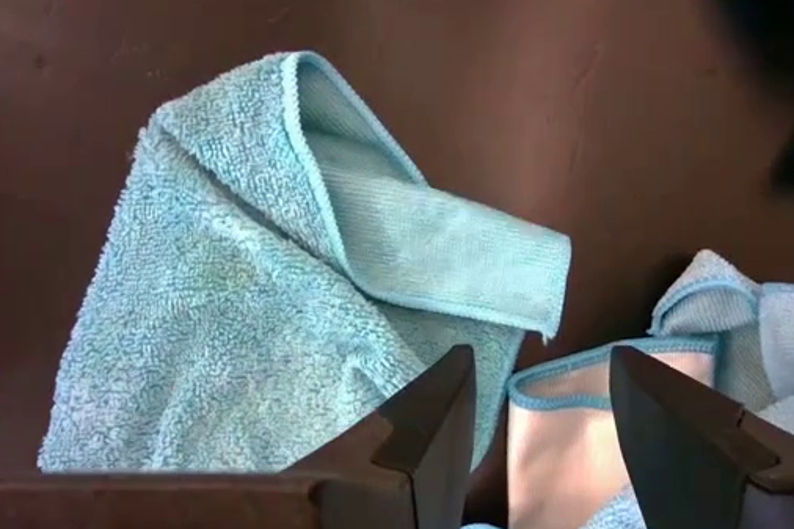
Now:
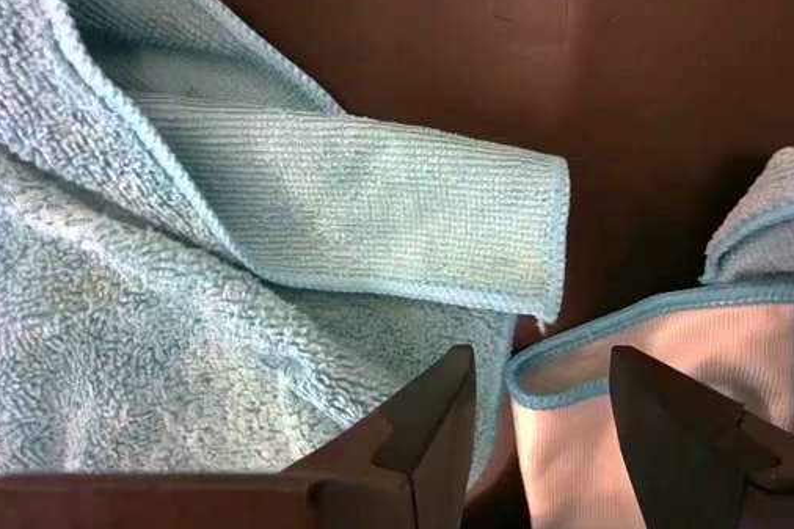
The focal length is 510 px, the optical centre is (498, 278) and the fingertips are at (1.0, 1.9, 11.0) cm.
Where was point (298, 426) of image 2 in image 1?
[353, 402]
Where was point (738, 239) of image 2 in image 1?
[674, 302]
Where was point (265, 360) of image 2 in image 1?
[341, 346]
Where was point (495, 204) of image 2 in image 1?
[522, 258]
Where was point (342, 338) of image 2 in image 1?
[401, 337]
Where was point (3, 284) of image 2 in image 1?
[176, 264]
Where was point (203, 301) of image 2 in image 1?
[315, 294]
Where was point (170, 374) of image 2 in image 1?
[262, 351]
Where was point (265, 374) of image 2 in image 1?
[333, 361]
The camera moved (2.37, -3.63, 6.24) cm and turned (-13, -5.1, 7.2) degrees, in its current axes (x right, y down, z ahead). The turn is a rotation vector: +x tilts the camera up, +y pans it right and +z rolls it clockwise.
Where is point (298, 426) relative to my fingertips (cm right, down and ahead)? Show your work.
Same point in image 1: (353, 402)
Lens distortion: small
Corrected for the turn = (353, 402) rotated by (13, 5.1, -7.2) degrees = (413, 296)
Disparity in y = 296 − 426 = -130 px
Pixels from centre = 296 − 278 = 18 px
Depth = (focal length × move down − pixels from centre × move ahead) / disparity = (510 × (-3.63) − 18 × 6.24) / (-130) = (-1851.3 − 112.32) / (-130) = -1963.62 / (-130) = 15.1 cm
Right of the camera = (x − centre x) × depth / focal length = (298 − 498) × 15.1 / 510 = -5.9 cm
Down from the camera = (y − centre y) × depth / focal length = (426 − 278) × 15.1 / 510 = 4.4 cm
Offset = (right, down, depth) − fingertips = (-5.9, 4.4, 15.1) − (1.0, 1.9, 11.0) = (-6.9, 2.5, 4.1) cm
Between the fingers? no
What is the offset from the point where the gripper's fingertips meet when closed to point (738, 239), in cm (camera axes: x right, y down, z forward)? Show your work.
Same point in image 1: (674, 302)
Lens distortion: small
Corrected for the turn = (674, 302) rotated by (13, 5.1, -7.2) degrees = (725, 157)
Disparity in y = 157 − 239 = -82 px
Pixels from centre = 157 − 278 = -121 px
Depth = (focal length × move down − pixels from centre × move ahead) / disparity = (510 × (-3.63) − (-121) × 6.24) / (-82) = (-1851.3 − (-755.04)) / (-82) = -1096.26 / (-82) = 13.4 cm
Right of the camera = (x − centre x) × depth / focal length = (738 − 498) × 13.4 / 510 = 6.3 cm
Down from the camera = (y − centre y) × depth / focal length = (239 − 278) × 13.4 / 510 = -1.0 cm
Offset = (right, down, depth) − fingertips = (6.3, -1.0, 13.4) − (1.0, 1.9, 11.0) = (5.3, -2.9, 2.4) cm
Between the fingers? no
